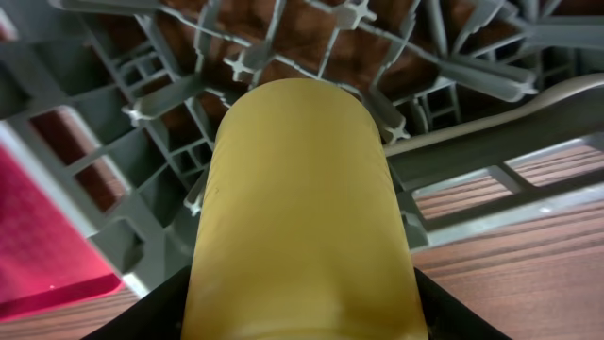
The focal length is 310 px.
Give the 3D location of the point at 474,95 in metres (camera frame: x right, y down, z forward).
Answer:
(0.120, -0.050, 0.209)

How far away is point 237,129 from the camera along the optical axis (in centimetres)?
9.8

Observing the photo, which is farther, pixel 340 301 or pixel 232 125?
pixel 232 125

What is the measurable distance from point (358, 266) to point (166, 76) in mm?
198

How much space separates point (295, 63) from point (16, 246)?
0.317 metres

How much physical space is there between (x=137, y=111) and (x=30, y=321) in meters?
0.372

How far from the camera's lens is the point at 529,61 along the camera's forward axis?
19.4cm

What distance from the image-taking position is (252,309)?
0.063 metres

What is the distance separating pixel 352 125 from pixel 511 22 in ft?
0.526

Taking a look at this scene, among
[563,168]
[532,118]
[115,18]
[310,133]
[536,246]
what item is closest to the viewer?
[310,133]

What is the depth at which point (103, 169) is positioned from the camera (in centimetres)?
18.5

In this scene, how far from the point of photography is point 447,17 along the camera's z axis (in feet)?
0.627

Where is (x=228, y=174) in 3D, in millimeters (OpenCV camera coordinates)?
(-20, 1, 87)

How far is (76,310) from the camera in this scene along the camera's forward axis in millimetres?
333

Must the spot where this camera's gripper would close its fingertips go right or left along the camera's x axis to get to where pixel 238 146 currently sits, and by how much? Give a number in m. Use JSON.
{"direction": "left", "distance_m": 0.018}

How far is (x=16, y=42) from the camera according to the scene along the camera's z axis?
0.488 feet

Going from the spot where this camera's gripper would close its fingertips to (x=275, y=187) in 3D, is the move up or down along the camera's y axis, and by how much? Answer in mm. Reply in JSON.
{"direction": "up", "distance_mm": 30}

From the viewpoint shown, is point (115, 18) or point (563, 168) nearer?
point (115, 18)

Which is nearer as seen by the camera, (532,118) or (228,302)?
(228,302)

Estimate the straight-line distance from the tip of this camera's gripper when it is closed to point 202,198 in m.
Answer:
0.081

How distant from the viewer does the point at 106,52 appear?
0.200 metres

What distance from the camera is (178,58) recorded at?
20.7 cm

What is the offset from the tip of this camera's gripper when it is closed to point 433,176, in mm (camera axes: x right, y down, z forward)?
(79, -31, 83)

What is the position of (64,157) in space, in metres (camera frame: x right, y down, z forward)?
(-0.127, -0.006, 0.164)

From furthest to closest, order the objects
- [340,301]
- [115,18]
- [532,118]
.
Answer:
[115,18]
[532,118]
[340,301]

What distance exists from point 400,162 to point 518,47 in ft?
0.343

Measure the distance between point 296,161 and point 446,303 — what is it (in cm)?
4.9
